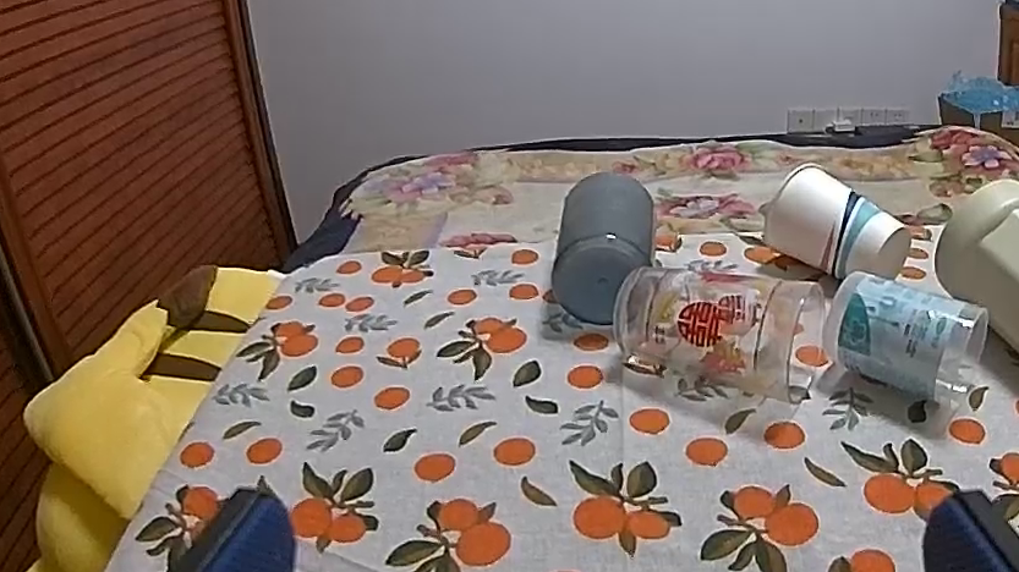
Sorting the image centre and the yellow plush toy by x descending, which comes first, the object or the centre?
the centre
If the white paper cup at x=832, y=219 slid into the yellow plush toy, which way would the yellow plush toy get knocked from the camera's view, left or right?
left
